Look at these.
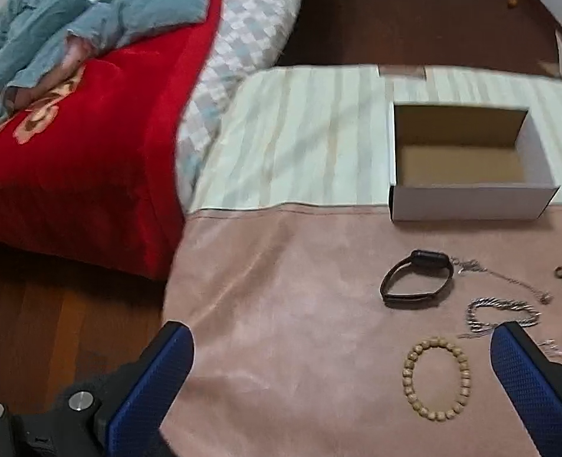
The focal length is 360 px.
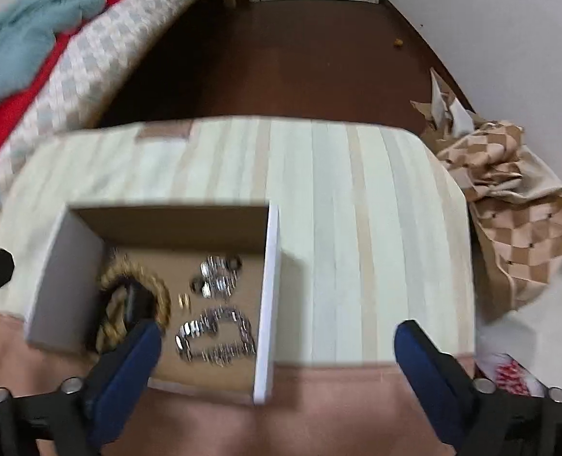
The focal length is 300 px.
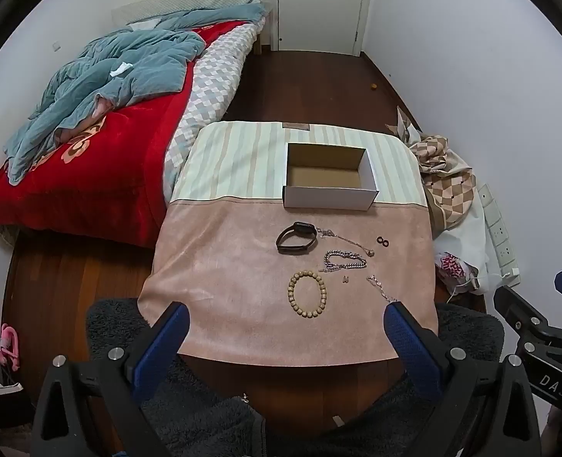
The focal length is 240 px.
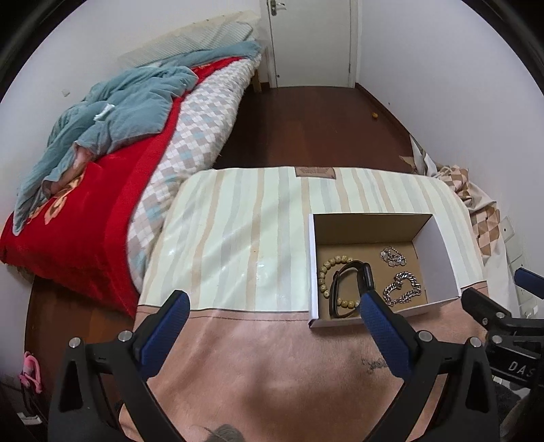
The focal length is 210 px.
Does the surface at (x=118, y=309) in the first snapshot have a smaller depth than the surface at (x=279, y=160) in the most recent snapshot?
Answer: yep
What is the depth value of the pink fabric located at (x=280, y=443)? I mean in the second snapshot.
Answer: 17.6 centimeters
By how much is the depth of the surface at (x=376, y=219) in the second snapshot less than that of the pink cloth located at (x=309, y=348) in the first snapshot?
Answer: 8.8 centimeters
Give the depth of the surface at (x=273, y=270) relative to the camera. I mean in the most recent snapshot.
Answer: 27.9 centimeters
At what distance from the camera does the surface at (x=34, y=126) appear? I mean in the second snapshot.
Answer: 36.9 centimeters
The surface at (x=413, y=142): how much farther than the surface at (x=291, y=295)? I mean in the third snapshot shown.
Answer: 55.1 centimeters
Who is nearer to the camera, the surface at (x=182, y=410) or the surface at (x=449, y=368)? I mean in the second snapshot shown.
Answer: the surface at (x=449, y=368)
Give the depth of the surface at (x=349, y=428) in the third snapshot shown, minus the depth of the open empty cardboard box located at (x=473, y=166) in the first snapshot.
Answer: -12.1 centimeters
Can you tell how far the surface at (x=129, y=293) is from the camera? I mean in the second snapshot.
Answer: 20.2 centimeters
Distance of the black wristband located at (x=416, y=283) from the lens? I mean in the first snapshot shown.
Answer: 35.4 centimeters
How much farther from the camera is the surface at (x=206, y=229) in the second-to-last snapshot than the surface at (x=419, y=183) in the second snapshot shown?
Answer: 18.2 centimeters
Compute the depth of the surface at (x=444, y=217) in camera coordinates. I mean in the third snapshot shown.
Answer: 74.1 centimeters
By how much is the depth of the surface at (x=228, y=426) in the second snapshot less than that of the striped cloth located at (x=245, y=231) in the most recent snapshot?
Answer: 13.2 centimeters
